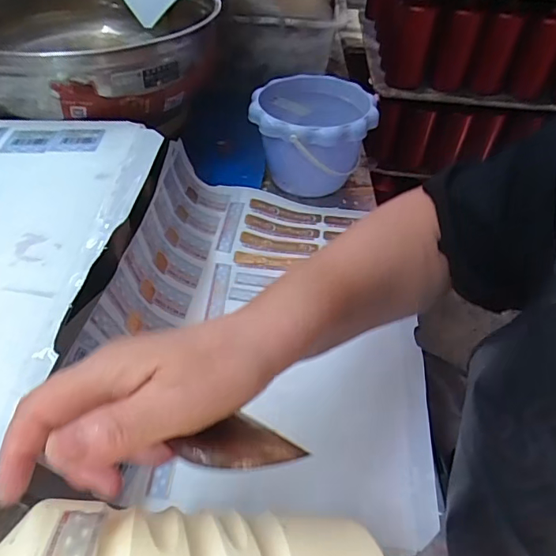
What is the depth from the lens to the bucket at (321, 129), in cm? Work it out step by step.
Opposite edges: (248, 119), (379, 119)
Real span across the view ≈ 17.8 cm
Apparent span = 379 − 248 = 131 px
Focal length ≈ 480 px
Depth = focal length × real span ÷ apparent span = 480 × 17.8 ÷ 131 = 65.2 cm
